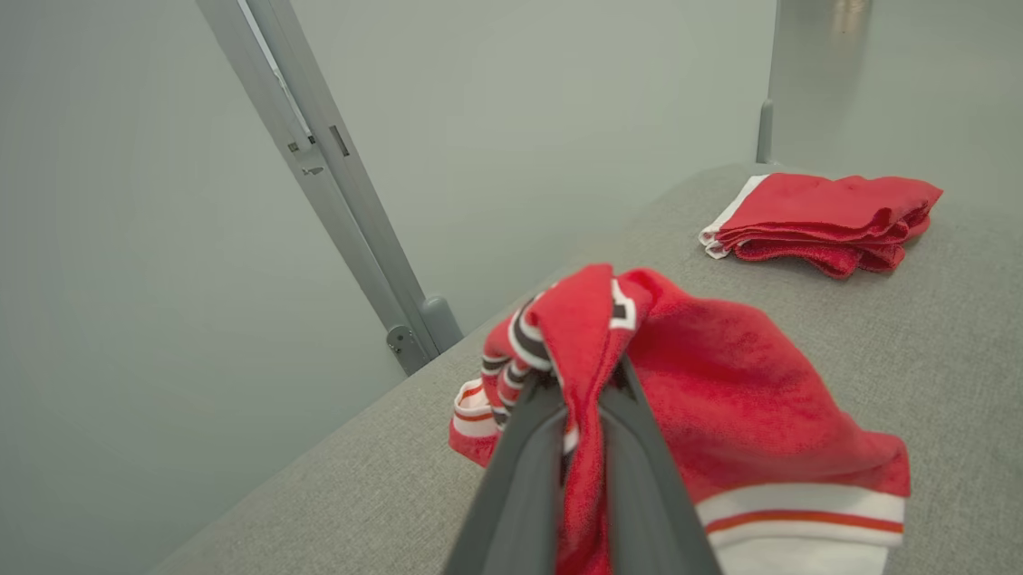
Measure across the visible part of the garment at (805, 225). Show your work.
Physical size ≈ 17.6 cm
Opposite edges: (713, 222), (925, 229)
Apparent size = √((925 − 713)² + (229 − 222)²) = 212 px
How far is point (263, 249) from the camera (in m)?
0.483
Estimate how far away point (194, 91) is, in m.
0.397
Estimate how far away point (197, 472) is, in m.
0.511
